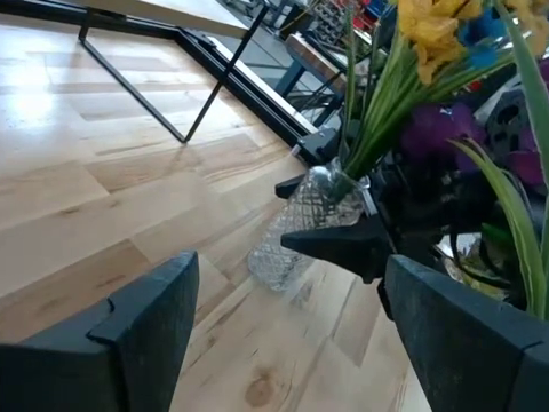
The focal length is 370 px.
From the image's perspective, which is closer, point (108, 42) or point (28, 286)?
point (28, 286)

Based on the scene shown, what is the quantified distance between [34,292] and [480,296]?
0.789 feet

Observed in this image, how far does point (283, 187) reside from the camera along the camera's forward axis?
0.339 metres

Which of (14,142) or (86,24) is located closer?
(14,142)

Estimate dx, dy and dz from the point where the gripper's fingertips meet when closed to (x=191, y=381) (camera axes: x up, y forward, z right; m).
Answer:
(-0.097, 0.133, -0.062)

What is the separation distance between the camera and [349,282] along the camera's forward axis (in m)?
0.456

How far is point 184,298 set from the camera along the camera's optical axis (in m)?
0.090

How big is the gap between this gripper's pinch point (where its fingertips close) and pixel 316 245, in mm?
190

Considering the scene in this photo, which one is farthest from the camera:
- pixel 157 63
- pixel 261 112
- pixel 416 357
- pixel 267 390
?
pixel 261 112

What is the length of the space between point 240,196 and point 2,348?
412mm

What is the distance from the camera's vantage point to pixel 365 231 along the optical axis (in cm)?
26.8

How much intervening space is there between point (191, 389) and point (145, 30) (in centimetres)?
60.2

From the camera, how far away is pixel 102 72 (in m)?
0.453

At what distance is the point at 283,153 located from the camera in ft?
2.040

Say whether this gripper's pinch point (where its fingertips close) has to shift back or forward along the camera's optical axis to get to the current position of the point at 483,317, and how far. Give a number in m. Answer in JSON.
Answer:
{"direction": "back", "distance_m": 0.040}

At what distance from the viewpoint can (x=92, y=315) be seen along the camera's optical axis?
66 millimetres

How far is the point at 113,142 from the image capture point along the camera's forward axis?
37.1 cm

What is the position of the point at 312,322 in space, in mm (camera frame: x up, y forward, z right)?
(-113, 361, 37)

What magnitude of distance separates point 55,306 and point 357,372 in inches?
10.44

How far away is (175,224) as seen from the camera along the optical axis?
341 mm

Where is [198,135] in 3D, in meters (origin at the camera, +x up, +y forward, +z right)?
(0.093, 0.487, -0.101)

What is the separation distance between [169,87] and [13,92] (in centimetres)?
23.3

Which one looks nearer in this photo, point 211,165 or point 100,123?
point 100,123

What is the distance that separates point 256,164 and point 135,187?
0.220 m

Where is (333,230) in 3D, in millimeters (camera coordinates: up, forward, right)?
(-19, 285, 45)

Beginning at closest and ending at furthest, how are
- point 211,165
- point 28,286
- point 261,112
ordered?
point 28,286 < point 211,165 < point 261,112

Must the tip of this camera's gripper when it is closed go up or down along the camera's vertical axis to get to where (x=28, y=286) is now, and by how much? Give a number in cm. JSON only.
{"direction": "down", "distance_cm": 3.0}
